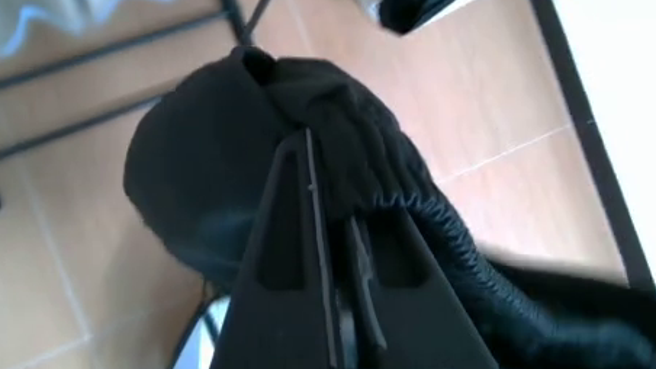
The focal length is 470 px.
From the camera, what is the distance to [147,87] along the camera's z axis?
1.231 meters

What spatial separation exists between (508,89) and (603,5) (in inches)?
13.83

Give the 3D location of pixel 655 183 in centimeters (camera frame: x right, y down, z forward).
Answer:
(101.8, -0.4, 157.0)

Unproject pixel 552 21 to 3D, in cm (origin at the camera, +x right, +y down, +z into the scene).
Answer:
(74.7, -55.0, 163.7)

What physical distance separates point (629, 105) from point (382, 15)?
0.876 m

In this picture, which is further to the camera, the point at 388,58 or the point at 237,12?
the point at 388,58

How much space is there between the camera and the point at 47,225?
1135mm

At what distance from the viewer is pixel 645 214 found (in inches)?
64.84

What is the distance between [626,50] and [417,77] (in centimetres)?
61.2

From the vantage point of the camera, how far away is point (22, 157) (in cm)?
111.9

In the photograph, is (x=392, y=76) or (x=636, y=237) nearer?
(x=392, y=76)

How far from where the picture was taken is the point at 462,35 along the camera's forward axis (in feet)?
5.191

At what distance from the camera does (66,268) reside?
3.764 ft

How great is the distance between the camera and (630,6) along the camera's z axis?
1414mm

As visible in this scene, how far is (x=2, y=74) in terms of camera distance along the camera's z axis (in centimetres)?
111.2

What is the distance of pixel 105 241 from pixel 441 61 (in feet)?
3.757

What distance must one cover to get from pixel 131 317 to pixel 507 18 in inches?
59.40

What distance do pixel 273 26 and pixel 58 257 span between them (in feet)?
2.806

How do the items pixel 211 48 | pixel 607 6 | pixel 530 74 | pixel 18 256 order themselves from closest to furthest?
1. pixel 18 256
2. pixel 211 48
3. pixel 607 6
4. pixel 530 74

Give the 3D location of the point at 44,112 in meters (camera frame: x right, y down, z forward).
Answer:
(-0.724, -0.183, 1.140)

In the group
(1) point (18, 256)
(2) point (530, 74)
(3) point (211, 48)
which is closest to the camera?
(1) point (18, 256)

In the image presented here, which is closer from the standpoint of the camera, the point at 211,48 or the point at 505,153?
the point at 211,48

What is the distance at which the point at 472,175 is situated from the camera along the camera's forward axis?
5.158 feet
